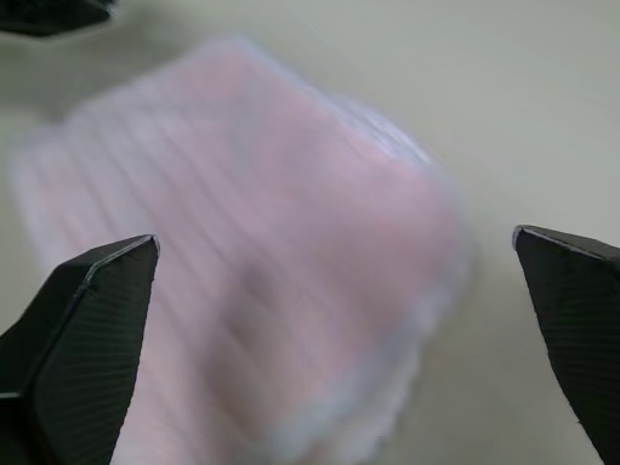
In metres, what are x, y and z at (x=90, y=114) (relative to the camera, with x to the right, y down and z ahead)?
(-0.108, -0.058, 0.229)

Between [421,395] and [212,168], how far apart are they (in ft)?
0.401

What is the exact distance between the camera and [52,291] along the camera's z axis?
0.067 metres

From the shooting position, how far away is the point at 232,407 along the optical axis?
13.5cm

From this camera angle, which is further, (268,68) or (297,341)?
(268,68)

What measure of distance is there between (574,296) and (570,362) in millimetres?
11

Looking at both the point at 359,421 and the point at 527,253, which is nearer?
the point at 527,253

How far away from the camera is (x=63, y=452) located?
0.060m

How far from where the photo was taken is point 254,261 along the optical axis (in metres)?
0.167

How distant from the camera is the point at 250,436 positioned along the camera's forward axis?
0.131 meters

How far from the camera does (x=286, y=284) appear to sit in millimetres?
160

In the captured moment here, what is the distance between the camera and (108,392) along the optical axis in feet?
0.238

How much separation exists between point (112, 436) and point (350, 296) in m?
0.095

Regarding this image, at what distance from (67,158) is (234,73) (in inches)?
3.73

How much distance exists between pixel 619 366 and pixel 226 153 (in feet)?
0.554

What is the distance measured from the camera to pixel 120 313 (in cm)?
7.9

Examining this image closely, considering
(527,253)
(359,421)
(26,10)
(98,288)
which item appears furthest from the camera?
(26,10)

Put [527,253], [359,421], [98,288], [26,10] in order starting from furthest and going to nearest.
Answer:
[26,10] > [359,421] > [527,253] > [98,288]

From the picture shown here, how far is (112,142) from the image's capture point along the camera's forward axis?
216 millimetres

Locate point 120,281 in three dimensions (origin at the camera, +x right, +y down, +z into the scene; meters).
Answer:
(-0.032, 0.008, 0.080)

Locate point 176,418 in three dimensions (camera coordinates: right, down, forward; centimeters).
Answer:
(-3.7, 5.2, 13.2)

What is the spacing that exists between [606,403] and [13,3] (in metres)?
0.238

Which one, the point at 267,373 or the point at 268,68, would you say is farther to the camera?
the point at 268,68
